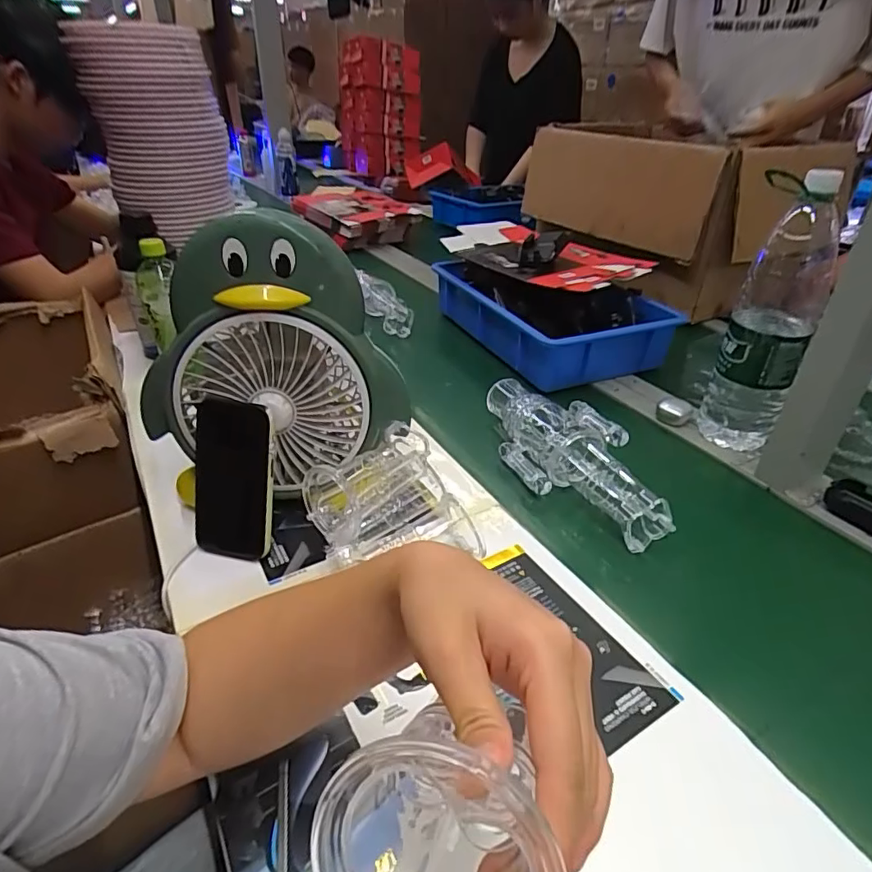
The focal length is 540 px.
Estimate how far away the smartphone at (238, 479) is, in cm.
51.6
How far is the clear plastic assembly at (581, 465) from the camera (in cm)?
64.2
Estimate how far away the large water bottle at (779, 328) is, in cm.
64.4
